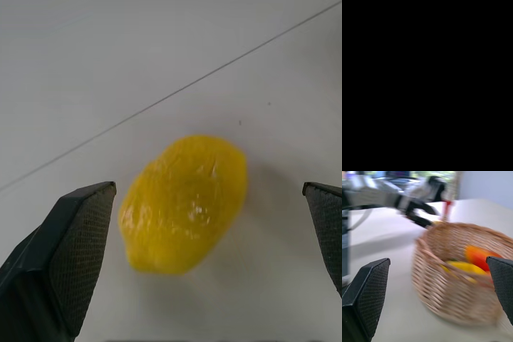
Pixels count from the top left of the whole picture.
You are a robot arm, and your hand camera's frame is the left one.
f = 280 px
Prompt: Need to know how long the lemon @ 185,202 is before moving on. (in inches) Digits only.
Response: 3

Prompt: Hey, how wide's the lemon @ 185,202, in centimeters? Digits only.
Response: 5

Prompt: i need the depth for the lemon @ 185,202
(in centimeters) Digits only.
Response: 12

